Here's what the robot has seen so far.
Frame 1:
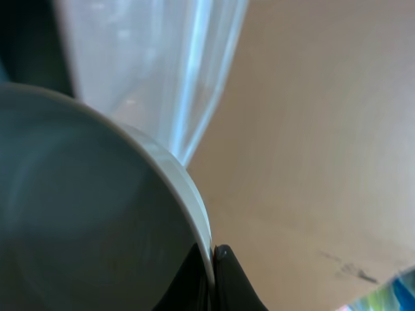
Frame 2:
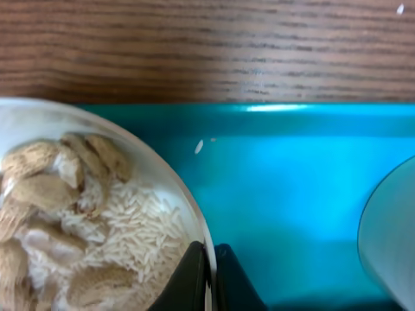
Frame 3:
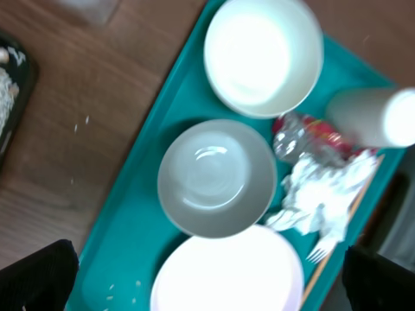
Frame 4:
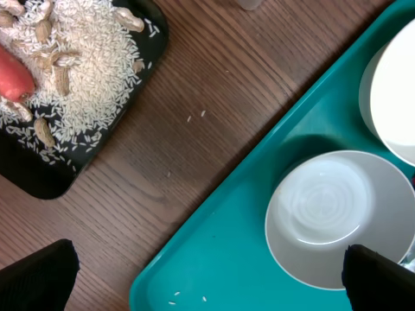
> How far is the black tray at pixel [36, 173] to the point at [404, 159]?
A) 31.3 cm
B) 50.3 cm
A
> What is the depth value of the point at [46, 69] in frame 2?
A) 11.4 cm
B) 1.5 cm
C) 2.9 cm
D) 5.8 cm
A
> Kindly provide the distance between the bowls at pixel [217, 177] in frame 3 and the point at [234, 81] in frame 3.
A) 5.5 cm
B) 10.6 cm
B
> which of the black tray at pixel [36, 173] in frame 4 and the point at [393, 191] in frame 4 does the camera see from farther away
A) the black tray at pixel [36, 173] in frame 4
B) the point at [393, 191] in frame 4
A
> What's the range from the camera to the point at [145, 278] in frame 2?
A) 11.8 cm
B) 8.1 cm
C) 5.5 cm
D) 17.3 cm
A
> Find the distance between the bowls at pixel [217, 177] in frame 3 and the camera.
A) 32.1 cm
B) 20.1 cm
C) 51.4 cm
A
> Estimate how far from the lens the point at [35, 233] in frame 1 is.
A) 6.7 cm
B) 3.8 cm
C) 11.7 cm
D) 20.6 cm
C
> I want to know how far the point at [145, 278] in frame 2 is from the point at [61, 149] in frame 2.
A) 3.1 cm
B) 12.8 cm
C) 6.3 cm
C
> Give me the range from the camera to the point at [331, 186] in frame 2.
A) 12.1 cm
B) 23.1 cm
A
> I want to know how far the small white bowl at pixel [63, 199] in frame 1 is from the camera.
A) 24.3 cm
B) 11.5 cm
B
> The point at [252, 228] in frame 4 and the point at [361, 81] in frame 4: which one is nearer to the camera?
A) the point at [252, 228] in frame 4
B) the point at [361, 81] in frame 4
B
